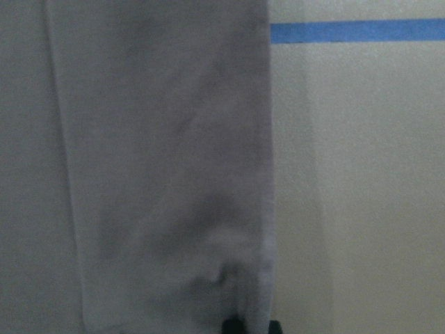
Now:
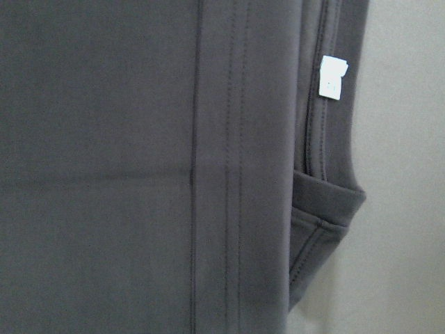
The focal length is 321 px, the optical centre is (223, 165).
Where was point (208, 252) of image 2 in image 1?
out of view
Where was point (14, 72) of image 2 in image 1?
out of view
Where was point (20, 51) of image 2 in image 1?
out of view
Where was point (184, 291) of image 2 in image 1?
out of view
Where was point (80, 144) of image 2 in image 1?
out of view
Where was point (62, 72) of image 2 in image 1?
out of view
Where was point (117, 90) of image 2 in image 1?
out of view
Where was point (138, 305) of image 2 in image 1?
out of view
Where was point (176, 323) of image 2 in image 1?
out of view
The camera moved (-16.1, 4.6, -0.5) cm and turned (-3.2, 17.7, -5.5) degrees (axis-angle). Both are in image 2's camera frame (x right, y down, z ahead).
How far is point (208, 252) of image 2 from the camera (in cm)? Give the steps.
Same point in image 1: out of view, so can't triangulate
Estimated depth ~ 15.4 cm
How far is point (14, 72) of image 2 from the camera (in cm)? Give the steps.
Same point in image 1: out of view, so can't triangulate
Estimated depth ~ 14.4 cm
